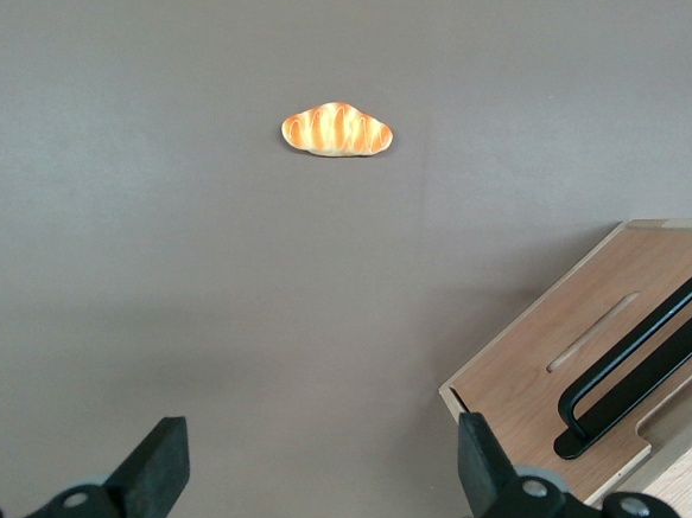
Operator: What distance along the pointing axis separates the jaws from the top drawer located at (x=684, y=407) in metres? Format: JSON
Robot: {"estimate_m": 0.136}
Operator: How far across, left or right, is the top drawer located at (x=684, y=407) from the jaws in metres? Format: JSON Count right as positive.
Robot: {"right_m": 0.237}
